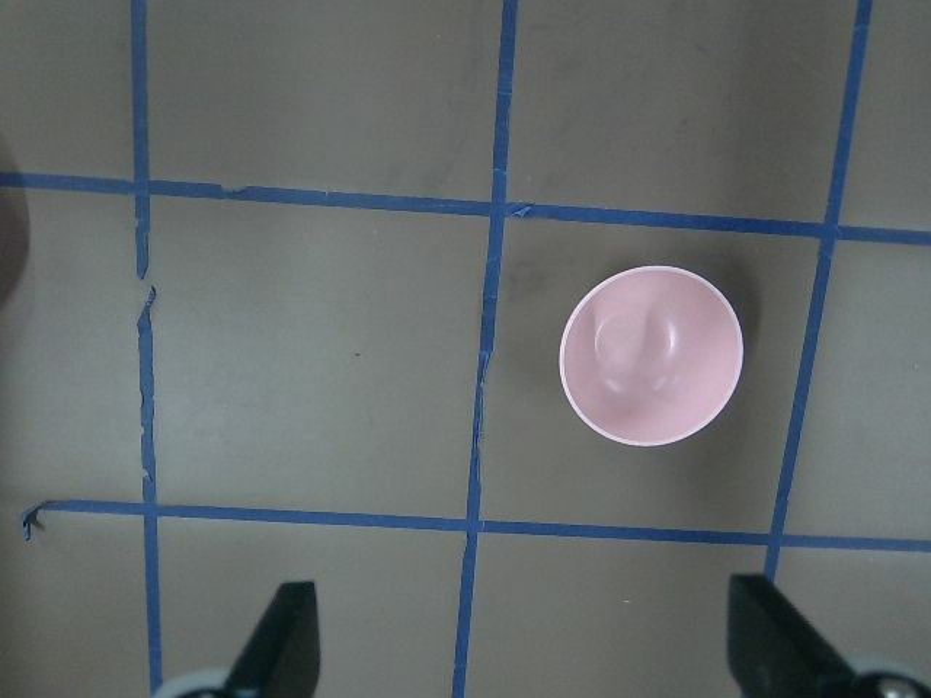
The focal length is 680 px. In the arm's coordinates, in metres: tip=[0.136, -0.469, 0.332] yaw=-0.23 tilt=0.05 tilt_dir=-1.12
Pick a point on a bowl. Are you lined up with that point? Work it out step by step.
Bowl: pixel (650, 349)
Spot straight below the gripper: (474, 366)
Error right in the picture ~ 0.127 m
Error up in the picture ~ 0.009 m
Picture right, in the arm's axes = (cos(yaw), sin(yaw)) = (cos(-0.23), sin(-0.23)) = (0.974, -0.228)
Picture up, in the arm's axes = (-sin(yaw), cos(yaw)) = (0.228, 0.974)
Move = error right * picture right + error up * picture up = 0.127 * (0.974, -0.228) + 0.009 * (0.228, 0.974) = (0.126, -0.020) m
New position = tip + move = (0.136, -0.469) + (0.126, -0.020) = (0.262, -0.489) m
Length of the move = sqrt(0.126**2 + (-0.020)**2) = 0.128 m
Lined up (within 0.02 m)? 0.128 >= 0.02, so no
